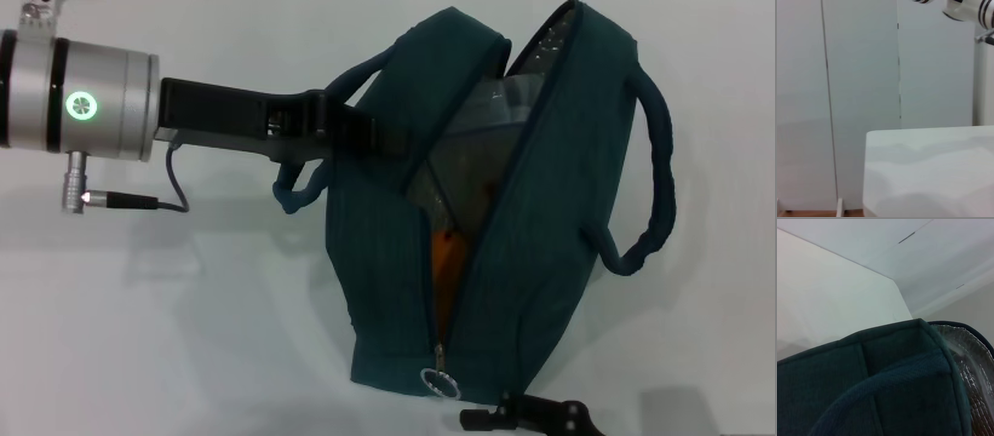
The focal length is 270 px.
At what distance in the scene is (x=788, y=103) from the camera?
1.273 meters

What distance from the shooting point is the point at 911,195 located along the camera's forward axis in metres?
0.382

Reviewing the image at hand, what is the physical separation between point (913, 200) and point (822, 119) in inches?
39.28

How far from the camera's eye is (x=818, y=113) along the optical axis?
1297 millimetres

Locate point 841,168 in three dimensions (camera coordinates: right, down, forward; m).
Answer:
(-0.217, 0.298, 1.362)

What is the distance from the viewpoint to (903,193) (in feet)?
1.267

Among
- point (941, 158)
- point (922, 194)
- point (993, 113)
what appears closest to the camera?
point (922, 194)

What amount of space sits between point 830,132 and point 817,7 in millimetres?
567

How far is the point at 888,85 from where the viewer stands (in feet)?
4.200

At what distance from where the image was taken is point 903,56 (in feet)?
4.120

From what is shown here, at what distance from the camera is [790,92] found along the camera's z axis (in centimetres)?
126.3

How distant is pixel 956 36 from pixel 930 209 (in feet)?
3.345

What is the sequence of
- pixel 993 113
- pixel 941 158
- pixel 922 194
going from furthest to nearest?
1. pixel 993 113
2. pixel 941 158
3. pixel 922 194

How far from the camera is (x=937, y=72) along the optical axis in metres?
1.259

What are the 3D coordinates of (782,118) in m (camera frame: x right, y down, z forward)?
(-0.483, 0.046, 1.286)

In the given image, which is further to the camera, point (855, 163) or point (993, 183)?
point (855, 163)

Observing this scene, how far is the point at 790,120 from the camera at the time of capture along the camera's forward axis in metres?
1.292

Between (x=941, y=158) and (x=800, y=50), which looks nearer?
(x=941, y=158)

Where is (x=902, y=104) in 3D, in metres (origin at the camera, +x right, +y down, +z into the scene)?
(0.082, -0.020, 1.293)

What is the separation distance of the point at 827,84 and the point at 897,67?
0.336m

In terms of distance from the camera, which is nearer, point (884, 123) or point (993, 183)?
point (993, 183)

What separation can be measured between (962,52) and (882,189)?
98.1 centimetres

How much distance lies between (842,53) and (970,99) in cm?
62.8
